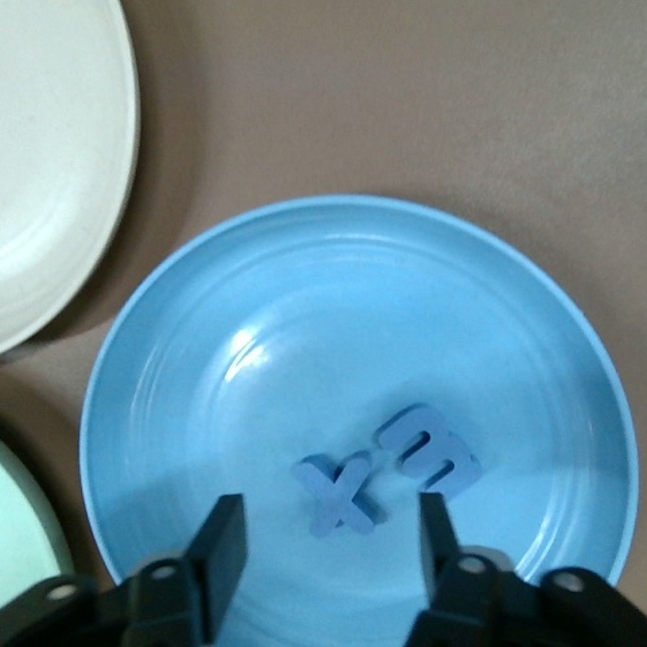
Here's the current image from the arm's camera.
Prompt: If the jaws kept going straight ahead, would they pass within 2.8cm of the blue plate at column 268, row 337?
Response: No

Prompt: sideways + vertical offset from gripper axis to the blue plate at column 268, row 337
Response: Left by 2.5cm / up by 5.1cm

